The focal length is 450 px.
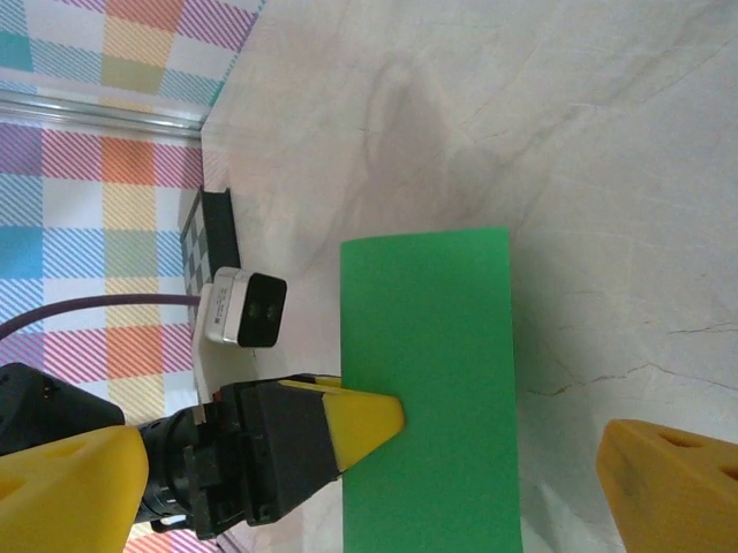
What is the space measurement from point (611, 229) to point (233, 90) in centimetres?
61.5

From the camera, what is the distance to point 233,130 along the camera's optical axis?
0.67 m

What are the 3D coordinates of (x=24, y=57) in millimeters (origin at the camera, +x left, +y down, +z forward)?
(496, -324, 657)

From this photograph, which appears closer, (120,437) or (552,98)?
(120,437)

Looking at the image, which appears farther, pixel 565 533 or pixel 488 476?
pixel 565 533

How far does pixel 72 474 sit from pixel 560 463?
219 millimetres

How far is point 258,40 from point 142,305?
490 millimetres

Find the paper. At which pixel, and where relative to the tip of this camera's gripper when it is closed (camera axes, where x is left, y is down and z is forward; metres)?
[438,347], offset (-0.033, -0.003, 0.117)

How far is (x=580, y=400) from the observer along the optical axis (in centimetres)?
21.6

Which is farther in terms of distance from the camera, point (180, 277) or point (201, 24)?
point (180, 277)

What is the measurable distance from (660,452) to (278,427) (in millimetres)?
165

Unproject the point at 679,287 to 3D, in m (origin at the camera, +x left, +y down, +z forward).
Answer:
(-0.126, 0.004, 0.179)

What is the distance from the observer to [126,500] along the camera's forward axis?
0.288 feet

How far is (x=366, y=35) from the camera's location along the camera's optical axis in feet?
1.20

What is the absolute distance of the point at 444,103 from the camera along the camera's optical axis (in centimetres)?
29.0

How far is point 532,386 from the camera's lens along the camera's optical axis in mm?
238

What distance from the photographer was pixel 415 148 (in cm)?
31.6

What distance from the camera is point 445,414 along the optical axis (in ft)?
0.67
